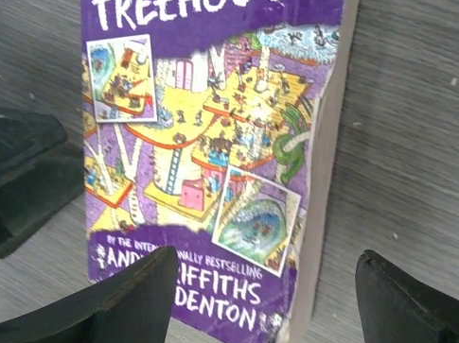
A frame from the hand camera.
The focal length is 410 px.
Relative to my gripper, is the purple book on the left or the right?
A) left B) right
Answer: A) left
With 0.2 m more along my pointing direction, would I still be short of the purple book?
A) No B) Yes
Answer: A) No
